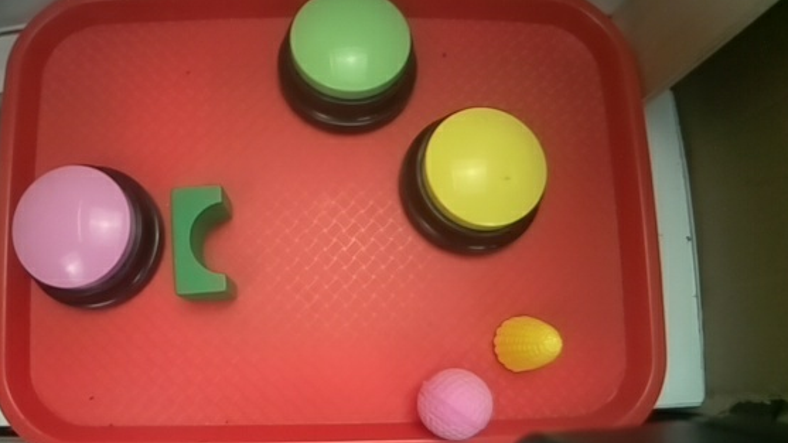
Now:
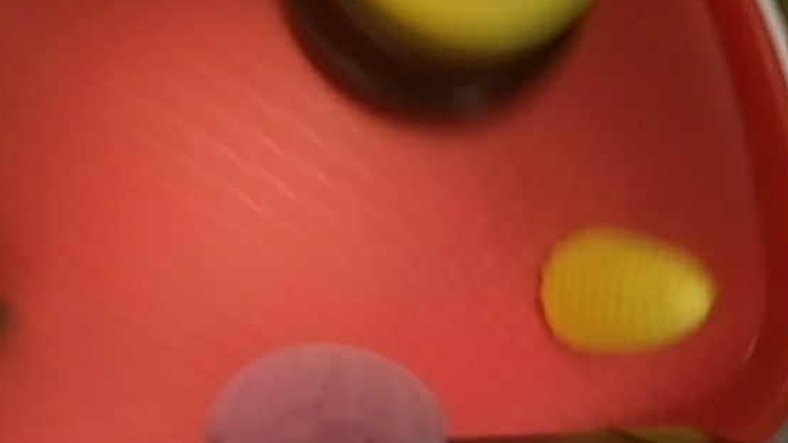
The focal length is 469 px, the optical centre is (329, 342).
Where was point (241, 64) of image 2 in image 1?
[375, 210]
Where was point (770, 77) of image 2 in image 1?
[636, 255]
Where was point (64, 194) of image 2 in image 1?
[282, 248]
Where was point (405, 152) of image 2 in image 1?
[441, 263]
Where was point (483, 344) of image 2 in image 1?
[462, 360]
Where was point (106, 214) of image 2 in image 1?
[299, 261]
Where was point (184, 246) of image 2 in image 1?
[331, 283]
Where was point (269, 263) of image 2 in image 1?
[368, 300]
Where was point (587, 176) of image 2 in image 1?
[526, 290]
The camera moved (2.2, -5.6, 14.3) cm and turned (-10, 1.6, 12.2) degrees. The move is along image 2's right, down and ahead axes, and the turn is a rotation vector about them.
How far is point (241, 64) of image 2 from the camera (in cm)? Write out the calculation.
Match in image 1: (375, 210)
Lens distortion: too large to triangulate
Estimated depth ≈ 12.6 cm
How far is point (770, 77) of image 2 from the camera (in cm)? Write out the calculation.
Match in image 1: (636, 255)
Lens distortion: too large to triangulate
Estimated depth ≈ 12.8 cm
